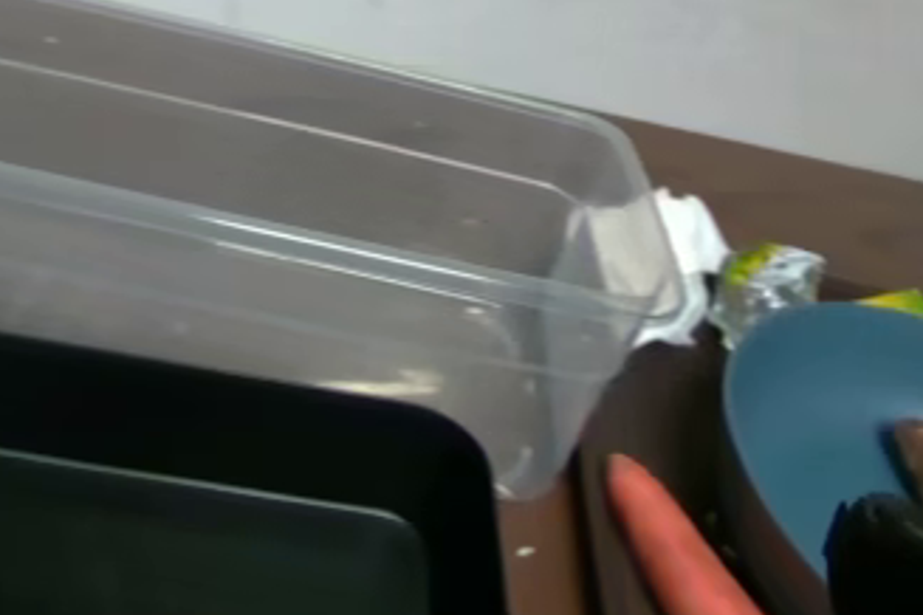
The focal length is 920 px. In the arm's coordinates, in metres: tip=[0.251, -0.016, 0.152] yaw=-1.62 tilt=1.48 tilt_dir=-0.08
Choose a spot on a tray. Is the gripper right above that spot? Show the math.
Tray: at (659, 424)
Spot straight below the gripper: below the image
Error right in the image ~ 0.145 m
Error up in the image ~ 0.207 m
Image right, in the arm's axes = (cos(yaw), sin(yaw)) = (cos(-1.62), sin(-1.62)) = (-0.049, -0.999)
Image up, in the arm's axes = (-sin(yaw), cos(yaw)) = (0.999, -0.049)
Move = error right * image right + error up * image up = 0.145 * (-0.049, -0.999) + 0.207 * (0.999, -0.049) = (0.200, -0.155) m
Goal = tip + move = (0.251, -0.016) + (0.200, -0.155) = (0.451, -0.171) m
Distance to move = sqrt(0.200**2 + (-0.155)**2) = 0.253 m
Lined up (within 0.02 m)? 0.253 >= 0.02, so no
